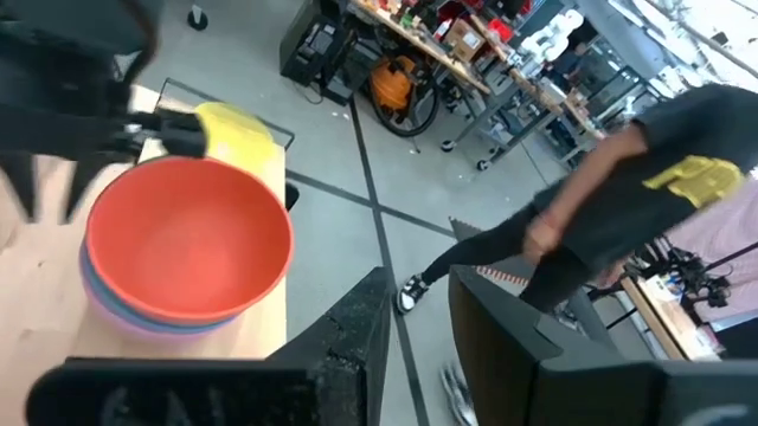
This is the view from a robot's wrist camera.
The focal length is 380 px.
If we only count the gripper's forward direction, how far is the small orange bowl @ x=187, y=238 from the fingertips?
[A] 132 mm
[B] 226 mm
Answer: [B]
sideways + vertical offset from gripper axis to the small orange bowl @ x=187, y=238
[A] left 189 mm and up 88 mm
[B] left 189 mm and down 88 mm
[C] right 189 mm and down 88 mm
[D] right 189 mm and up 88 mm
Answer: [B]
